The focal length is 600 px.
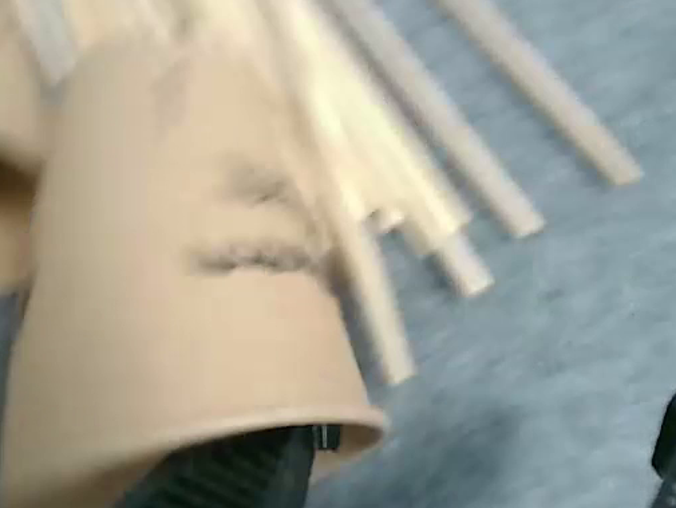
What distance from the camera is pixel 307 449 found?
0.346ft

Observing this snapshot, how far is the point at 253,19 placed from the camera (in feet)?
0.67

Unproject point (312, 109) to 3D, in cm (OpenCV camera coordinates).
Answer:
(-0.8, -4.4, 18.3)

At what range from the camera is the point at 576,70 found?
18.5 centimetres

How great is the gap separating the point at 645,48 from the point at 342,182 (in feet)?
0.35

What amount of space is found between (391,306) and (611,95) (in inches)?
3.71

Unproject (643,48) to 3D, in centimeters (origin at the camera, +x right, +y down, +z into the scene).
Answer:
(9.6, -6.4, 18.5)

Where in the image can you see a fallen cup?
(174,295)

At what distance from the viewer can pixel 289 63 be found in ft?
0.63

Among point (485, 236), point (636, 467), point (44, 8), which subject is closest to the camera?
point (636, 467)

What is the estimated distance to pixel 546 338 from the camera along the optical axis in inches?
6.15

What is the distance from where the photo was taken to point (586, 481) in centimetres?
14.2

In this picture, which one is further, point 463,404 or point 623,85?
point 623,85

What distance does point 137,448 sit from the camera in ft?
0.30

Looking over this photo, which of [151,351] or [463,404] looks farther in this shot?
[463,404]

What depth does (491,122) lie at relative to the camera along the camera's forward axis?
0.598 ft

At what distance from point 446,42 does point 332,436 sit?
13.7cm

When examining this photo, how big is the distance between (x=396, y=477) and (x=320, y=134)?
0.10 metres
